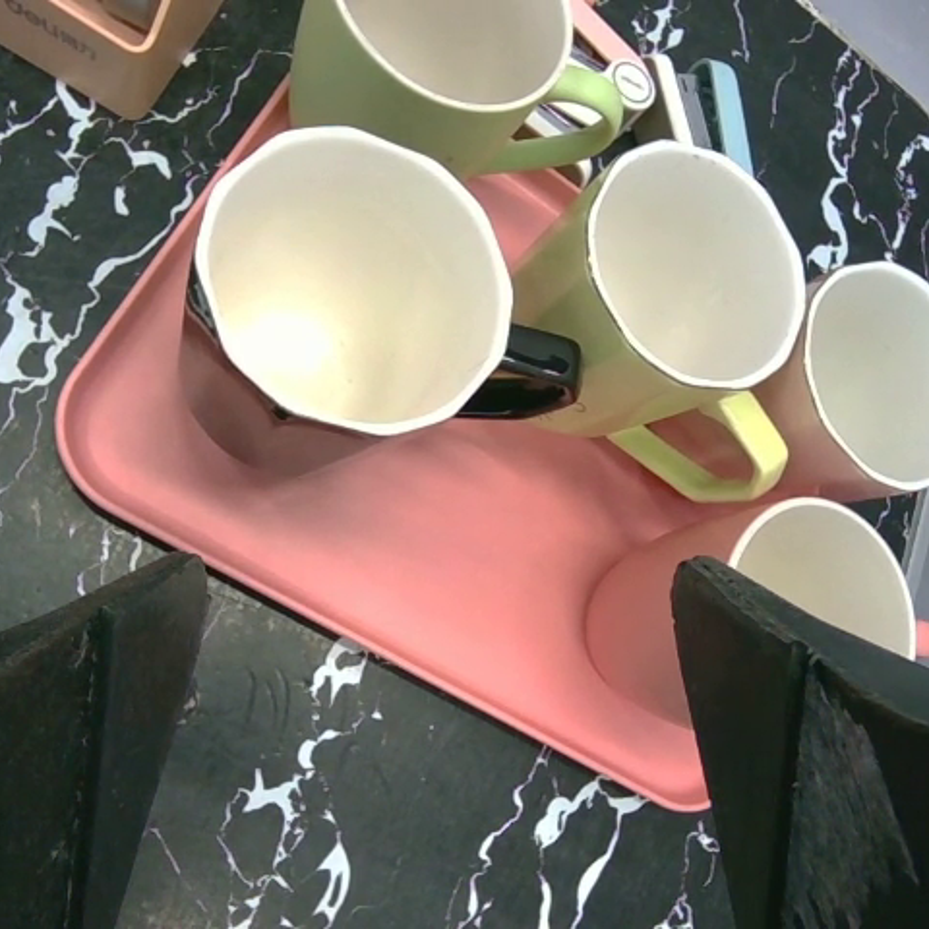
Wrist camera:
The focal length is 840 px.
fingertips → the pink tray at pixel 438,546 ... 18.0 centimetres
